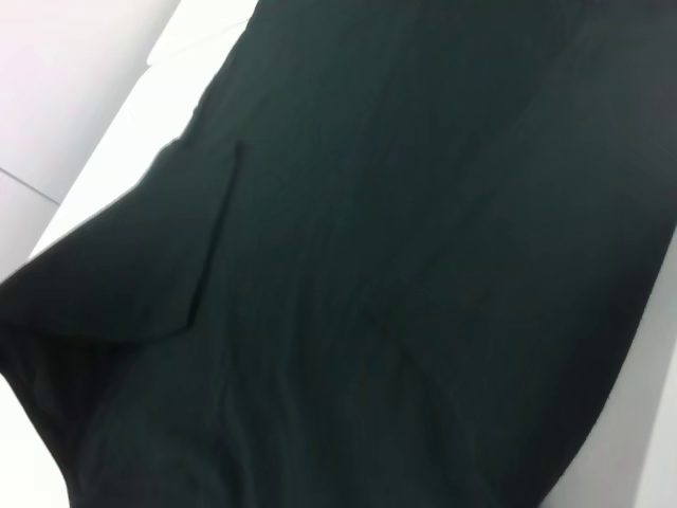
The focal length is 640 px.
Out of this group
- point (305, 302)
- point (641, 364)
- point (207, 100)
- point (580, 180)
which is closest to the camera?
point (641, 364)

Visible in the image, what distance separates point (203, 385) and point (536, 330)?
21.4 centimetres

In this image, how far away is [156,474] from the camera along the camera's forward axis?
37.6 cm

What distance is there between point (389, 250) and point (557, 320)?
0.356 ft

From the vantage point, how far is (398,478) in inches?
10.76

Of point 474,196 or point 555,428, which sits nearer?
point 555,428

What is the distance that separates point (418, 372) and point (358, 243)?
9.9cm

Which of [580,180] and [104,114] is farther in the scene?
[104,114]

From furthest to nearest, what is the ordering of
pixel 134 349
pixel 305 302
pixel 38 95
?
pixel 38 95, pixel 134 349, pixel 305 302

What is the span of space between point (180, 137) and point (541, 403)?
0.492 meters

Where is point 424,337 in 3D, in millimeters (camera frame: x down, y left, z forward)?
(38, -38, 303)

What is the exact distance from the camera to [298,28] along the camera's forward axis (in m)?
0.583

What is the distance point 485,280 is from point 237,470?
162 millimetres

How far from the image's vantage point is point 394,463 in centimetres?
27.8

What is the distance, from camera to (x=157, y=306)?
486 millimetres

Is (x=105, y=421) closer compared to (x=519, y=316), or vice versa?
(x=519, y=316)

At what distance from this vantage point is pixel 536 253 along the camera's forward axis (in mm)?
287

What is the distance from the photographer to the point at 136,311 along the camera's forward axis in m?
0.495

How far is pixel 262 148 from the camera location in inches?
20.15

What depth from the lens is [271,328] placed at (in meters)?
0.383

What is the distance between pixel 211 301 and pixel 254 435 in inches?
5.09

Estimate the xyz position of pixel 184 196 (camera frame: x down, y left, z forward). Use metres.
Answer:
(-0.052, 0.140, 0.561)

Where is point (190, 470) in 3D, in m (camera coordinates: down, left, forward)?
(0.119, 0.085, 0.358)
